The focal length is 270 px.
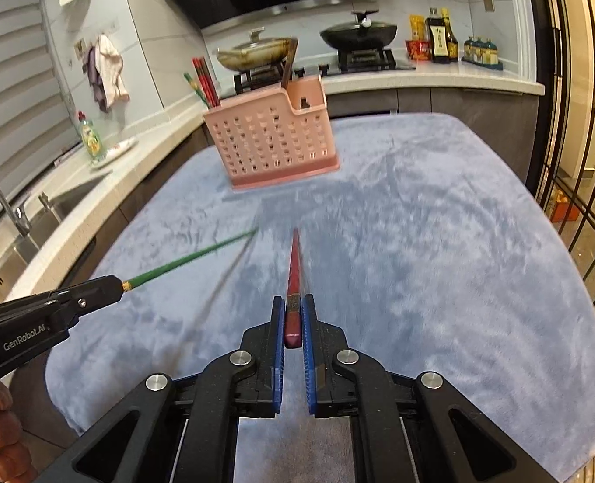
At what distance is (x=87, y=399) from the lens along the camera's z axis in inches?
7.73

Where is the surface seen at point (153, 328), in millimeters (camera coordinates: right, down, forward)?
(-160, 98, 261)

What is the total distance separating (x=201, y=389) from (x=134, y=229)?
1.569ft

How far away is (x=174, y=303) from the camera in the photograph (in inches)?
11.19

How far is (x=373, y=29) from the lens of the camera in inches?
28.48

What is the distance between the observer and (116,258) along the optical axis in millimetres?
390

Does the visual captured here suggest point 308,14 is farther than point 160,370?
Yes

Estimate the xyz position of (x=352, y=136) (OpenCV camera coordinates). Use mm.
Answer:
(110, -210, 505)

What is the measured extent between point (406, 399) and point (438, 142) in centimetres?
47.1

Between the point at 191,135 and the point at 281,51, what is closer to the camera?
the point at 191,135

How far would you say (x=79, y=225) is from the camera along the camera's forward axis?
14.94 inches

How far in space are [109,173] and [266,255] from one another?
0.565 meters

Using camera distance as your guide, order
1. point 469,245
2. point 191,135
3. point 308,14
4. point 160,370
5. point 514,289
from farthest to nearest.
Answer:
1. point 308,14
2. point 191,135
3. point 469,245
4. point 160,370
5. point 514,289

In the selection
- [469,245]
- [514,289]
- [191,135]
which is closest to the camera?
[514,289]

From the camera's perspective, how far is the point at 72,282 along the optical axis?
1.165 feet

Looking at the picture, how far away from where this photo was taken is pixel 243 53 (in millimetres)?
813

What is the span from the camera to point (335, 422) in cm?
15.9

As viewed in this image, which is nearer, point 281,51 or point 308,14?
point 281,51

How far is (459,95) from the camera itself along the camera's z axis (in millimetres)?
702

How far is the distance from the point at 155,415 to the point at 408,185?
1.189 ft

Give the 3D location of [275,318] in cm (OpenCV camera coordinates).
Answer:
(-0.9, 3.0, 10.3)

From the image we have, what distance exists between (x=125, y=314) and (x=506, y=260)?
0.442 metres

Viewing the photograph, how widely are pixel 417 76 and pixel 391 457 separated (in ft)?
3.054
